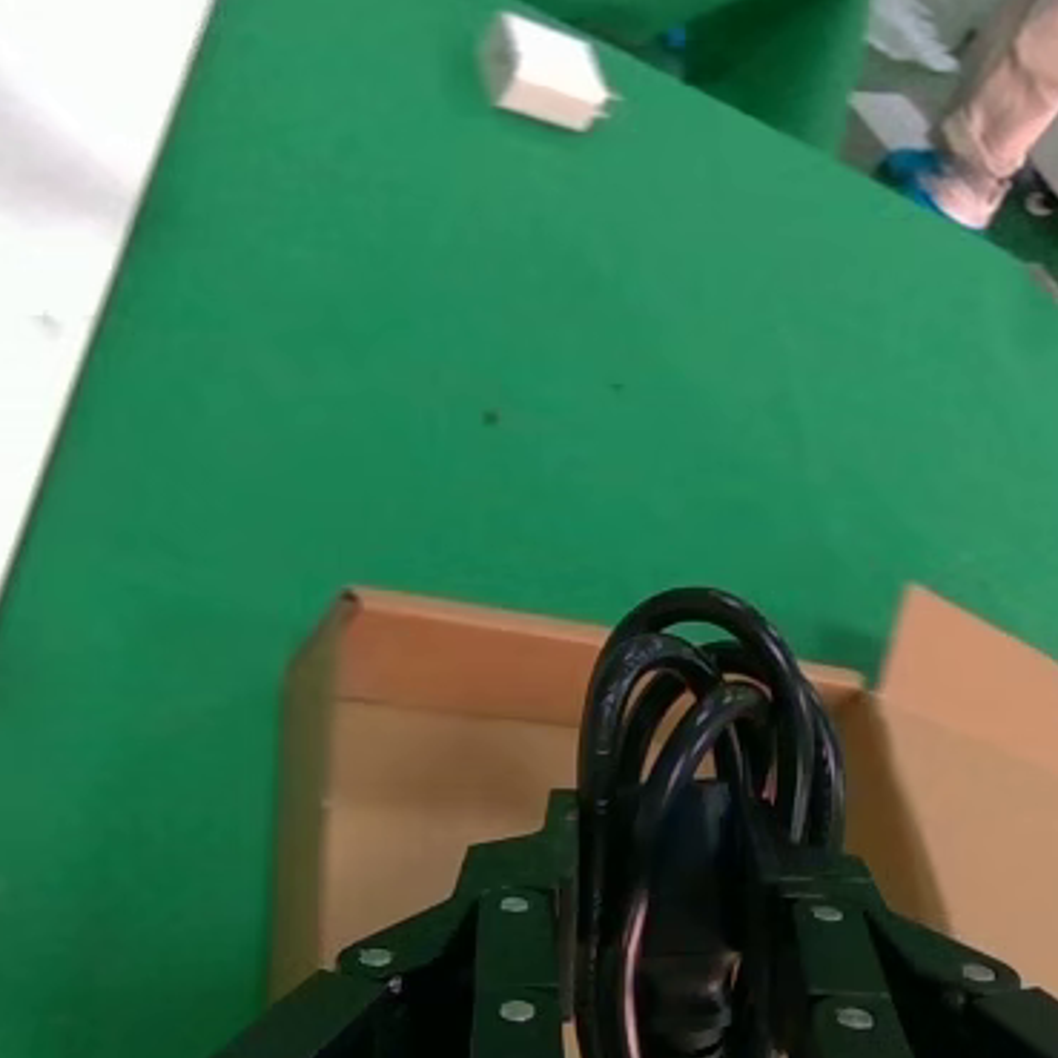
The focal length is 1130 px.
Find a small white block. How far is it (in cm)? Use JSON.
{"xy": [540, 70], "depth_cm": 55.0}
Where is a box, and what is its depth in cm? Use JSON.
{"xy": [431, 709], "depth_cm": 32.6}
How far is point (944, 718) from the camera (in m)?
0.378
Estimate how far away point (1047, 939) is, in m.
0.349
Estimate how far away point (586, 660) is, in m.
0.316
